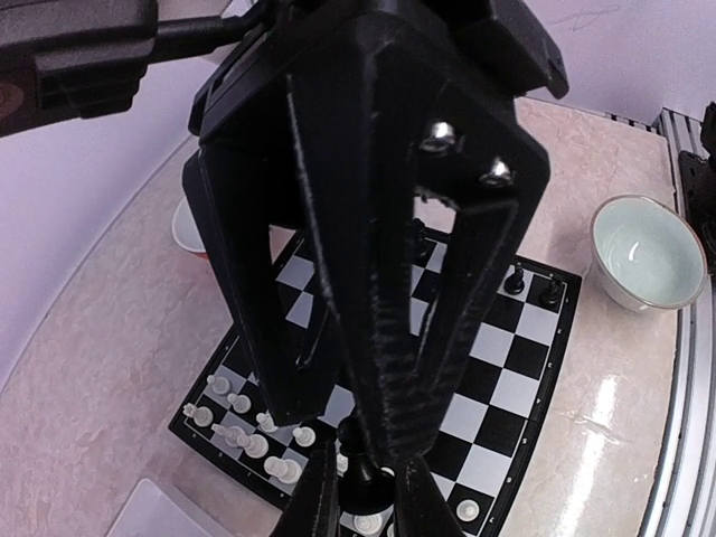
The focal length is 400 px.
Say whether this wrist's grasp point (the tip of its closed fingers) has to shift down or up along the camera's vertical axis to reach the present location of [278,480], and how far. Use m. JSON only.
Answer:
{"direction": "down", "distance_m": 0.111}

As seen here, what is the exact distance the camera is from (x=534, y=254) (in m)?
0.362

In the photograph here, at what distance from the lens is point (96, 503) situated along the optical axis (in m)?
0.282

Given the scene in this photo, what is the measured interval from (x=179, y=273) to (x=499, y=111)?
1.410ft

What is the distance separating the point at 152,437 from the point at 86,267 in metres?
0.287

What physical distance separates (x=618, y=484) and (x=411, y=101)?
327 millimetres

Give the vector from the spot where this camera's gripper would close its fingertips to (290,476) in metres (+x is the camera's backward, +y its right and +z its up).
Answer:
(-0.171, -0.053, -0.104)

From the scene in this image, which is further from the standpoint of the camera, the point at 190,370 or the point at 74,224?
the point at 74,224

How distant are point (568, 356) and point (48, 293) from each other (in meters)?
0.656

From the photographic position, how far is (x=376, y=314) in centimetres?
6.3

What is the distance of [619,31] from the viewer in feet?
1.358

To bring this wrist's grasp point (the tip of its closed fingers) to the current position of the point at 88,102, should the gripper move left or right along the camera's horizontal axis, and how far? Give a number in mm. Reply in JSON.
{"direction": "left", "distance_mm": 53}

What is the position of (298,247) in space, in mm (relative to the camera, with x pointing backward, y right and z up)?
(-394, -61, 21)

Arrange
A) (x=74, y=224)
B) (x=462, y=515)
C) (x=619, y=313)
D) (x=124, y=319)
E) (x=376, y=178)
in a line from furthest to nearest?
(x=74, y=224) → (x=124, y=319) → (x=619, y=313) → (x=462, y=515) → (x=376, y=178)

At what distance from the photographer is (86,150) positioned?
45.7 centimetres

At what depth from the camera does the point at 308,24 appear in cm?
6.0

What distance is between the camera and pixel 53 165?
415 millimetres

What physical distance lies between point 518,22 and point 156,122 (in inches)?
25.09

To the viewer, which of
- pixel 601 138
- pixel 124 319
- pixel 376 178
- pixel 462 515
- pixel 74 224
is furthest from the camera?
pixel 74 224

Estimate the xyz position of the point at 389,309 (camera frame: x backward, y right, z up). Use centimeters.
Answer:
(-6.4, 0.5, -0.7)

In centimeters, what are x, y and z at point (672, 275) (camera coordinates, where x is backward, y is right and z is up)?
(-28.4, 28.9, -0.6)

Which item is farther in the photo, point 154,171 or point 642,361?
point 154,171

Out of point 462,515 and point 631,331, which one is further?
point 631,331

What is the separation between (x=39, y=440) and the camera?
327mm

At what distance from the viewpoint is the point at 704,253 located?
0.258 meters

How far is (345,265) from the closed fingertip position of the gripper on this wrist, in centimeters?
6.1

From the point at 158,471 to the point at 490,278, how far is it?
357mm
